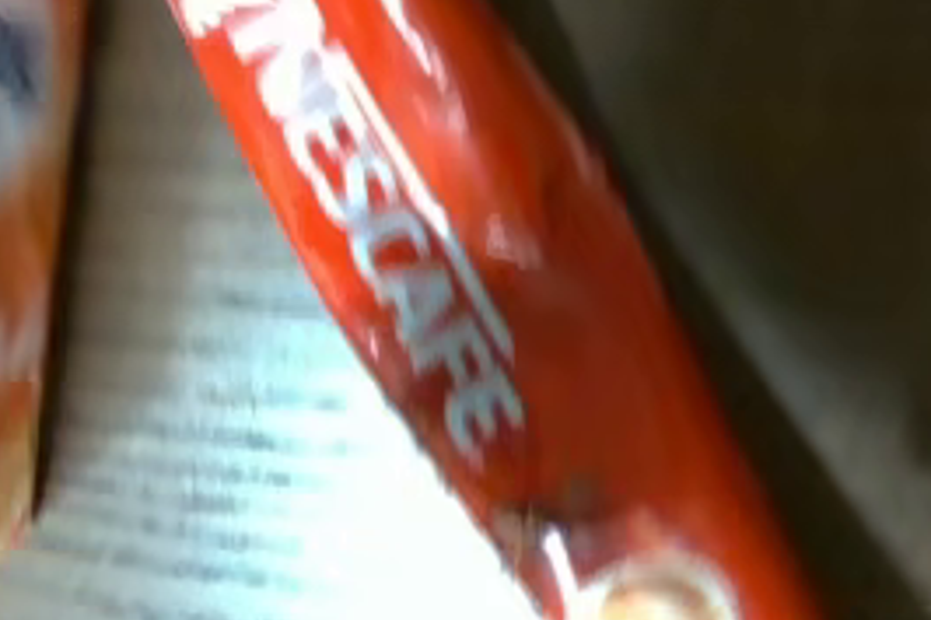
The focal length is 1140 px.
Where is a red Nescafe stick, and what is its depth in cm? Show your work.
Location: (449, 211)
Endpoints: (389, 398), (634, 234)
Size in pixels = √((634 − 389)² + (398 − 234)²) = 295 px
True size ≈ 2.9 cm
Distance = focal length × true size / size in pixels = 1140 × 2.9 / 295 = 11.2 cm
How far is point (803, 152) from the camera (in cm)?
11.0
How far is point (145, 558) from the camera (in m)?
0.14
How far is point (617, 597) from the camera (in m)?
0.11
